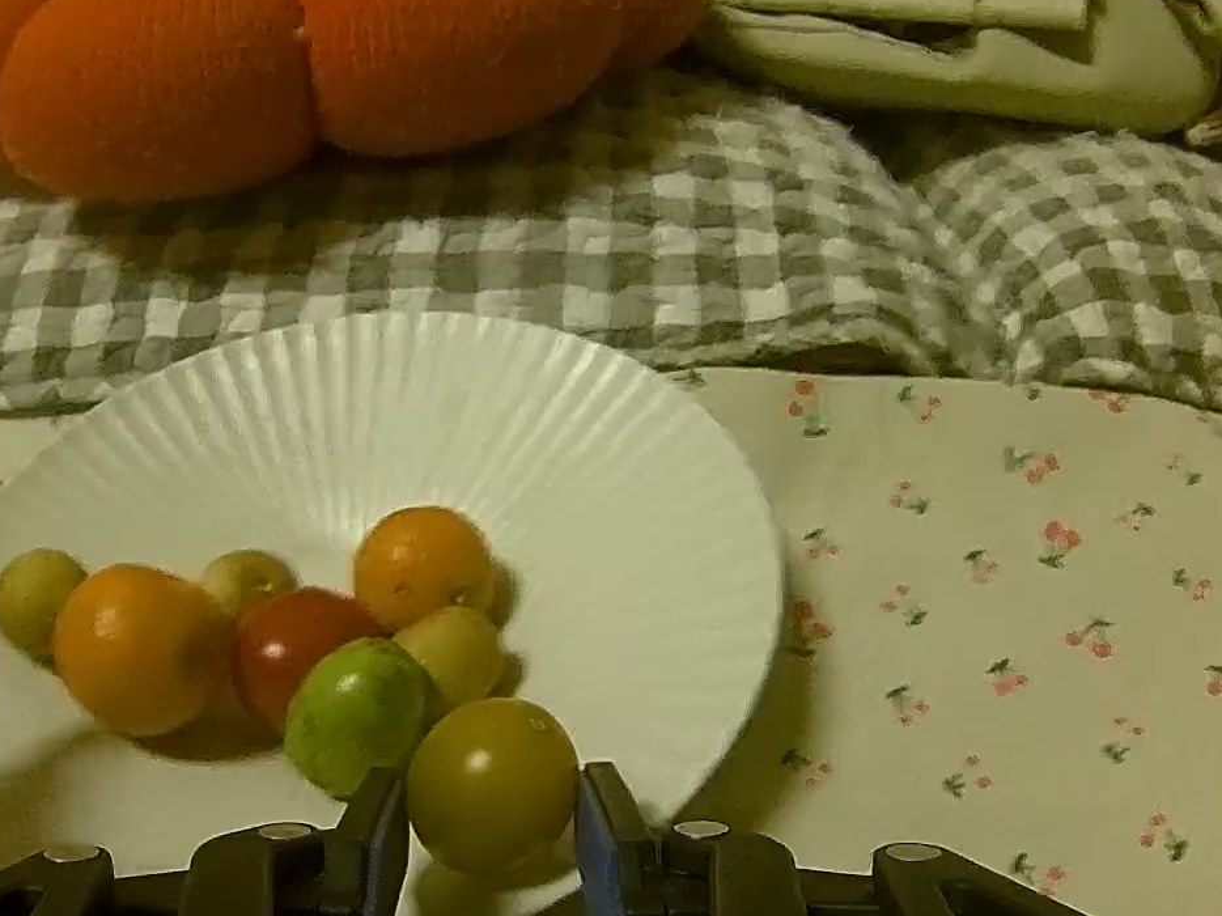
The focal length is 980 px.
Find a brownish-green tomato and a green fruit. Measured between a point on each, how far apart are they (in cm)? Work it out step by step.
Brownish-green tomato: pixel (495, 774), depth: about 13.6 cm
Green fruit: pixel (357, 715), depth: about 19.6 cm
Offset in the image plane: about 2.8 cm
Depth offset = 19.6 - 13.6 = 6.0 cm
Distance = sqrt(offset in the image plane^2 + depth offset^2) = sqrt(2.8^2 + 6.0^2) = 6.6 cm
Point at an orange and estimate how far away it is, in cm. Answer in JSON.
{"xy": [139, 644], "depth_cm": 20.2}
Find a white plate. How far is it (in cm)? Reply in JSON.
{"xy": [626, 514], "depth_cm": 25.2}
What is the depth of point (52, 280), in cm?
34.9
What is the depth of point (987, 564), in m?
0.259
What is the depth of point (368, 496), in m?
0.287
